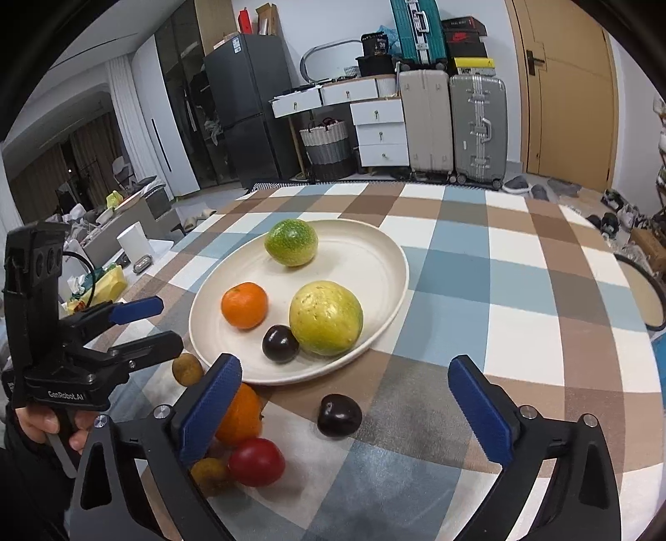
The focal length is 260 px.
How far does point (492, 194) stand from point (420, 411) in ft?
1.190

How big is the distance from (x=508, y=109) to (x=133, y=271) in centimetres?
250.2

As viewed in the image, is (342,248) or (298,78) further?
(298,78)

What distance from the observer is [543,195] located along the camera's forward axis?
1184 mm

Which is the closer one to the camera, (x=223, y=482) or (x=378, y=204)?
(x=223, y=482)

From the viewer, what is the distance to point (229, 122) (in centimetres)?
183.8

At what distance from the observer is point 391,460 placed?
0.124 metres

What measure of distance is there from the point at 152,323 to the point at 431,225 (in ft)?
1.256

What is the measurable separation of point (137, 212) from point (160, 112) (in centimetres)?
238.1

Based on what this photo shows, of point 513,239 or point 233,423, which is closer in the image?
point 233,423

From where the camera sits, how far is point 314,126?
1817 mm

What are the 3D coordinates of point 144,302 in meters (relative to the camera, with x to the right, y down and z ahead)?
(-0.202, 0.015, 0.199)

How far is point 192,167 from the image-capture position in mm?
2570

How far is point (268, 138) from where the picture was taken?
1843mm

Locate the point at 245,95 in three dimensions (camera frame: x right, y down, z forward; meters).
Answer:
(-0.846, -1.624, 1.586)

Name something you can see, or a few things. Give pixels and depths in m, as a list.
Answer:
- red fruit (256, 462): 0.112 m
- cream plate (375, 258): 0.261 m
- yellow fruit (326, 318): 0.162 m
- brown fruit (187, 368): 0.171 m
- green citrus (291, 242): 0.254 m
- dark plum (280, 343): 0.180 m

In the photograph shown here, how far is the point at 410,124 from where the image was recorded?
4.733 feet

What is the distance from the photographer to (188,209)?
252.7 centimetres
